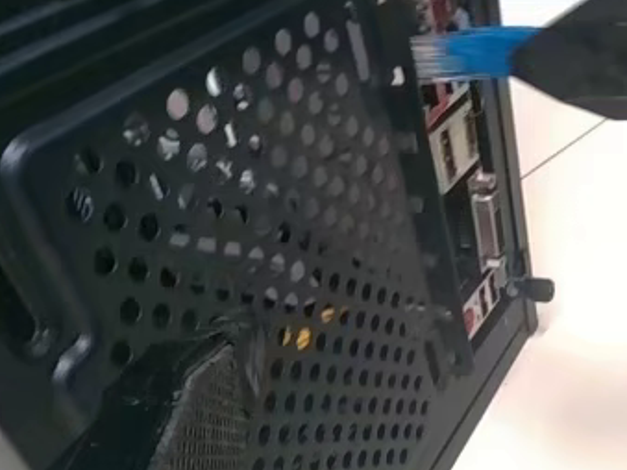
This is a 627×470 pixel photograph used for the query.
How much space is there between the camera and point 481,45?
0.174 meters

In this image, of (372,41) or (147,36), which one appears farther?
(372,41)

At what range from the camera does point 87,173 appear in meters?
0.126

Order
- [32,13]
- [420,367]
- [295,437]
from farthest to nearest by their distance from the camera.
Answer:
[420,367] > [295,437] > [32,13]

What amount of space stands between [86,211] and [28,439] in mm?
38

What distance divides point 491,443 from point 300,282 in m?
0.122

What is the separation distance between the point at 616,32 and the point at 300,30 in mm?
67

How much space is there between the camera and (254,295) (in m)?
0.160

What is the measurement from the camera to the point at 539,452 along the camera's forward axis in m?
0.243

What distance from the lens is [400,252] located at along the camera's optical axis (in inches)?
8.15

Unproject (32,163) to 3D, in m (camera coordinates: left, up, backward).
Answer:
(0.042, 0.011, -0.119)

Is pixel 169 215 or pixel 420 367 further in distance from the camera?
pixel 420 367

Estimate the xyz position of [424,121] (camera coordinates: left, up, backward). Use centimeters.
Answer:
(-3.1, 3.2, -20.4)

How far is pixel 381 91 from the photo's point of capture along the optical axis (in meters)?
0.191

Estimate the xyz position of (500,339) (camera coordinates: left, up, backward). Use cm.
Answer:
(-7.1, -4.0, -27.1)

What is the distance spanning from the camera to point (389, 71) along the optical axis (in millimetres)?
194

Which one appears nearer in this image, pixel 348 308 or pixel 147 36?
pixel 147 36

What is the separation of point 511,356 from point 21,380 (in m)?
0.204

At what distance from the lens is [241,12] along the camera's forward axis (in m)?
0.150

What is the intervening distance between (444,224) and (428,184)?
1.6 cm

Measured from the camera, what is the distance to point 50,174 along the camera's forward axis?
12.1 cm

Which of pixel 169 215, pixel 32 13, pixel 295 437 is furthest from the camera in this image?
pixel 295 437
